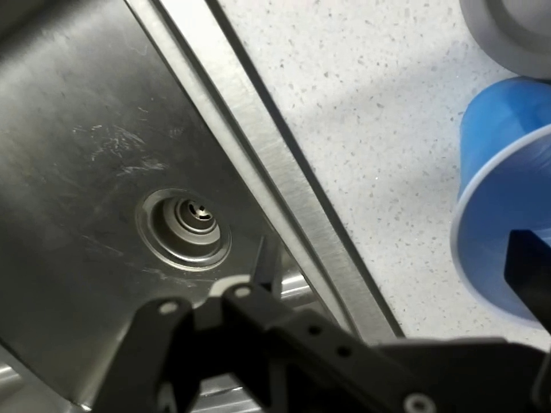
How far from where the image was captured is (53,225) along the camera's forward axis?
54.2 cm

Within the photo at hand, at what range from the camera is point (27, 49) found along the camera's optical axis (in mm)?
428

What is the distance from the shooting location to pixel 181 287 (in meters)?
0.558

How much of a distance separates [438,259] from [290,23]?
190 millimetres

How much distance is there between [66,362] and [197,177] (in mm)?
277

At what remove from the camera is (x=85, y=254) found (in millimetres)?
558

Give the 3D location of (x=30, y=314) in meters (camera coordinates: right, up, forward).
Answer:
(-0.281, -0.125, 0.515)

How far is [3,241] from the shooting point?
523mm

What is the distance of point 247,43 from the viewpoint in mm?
250

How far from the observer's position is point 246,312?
10.5cm

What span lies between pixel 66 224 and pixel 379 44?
0.454m

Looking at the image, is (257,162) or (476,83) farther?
(257,162)

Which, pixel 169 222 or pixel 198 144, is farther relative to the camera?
pixel 169 222

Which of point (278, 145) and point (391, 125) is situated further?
point (278, 145)

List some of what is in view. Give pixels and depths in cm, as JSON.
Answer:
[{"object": "sink", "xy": [71, 189], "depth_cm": 51.3}]

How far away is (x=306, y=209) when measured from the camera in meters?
0.297

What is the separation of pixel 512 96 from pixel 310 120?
0.119 meters

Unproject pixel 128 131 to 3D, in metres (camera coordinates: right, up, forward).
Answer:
(-0.153, 0.079, 0.456)
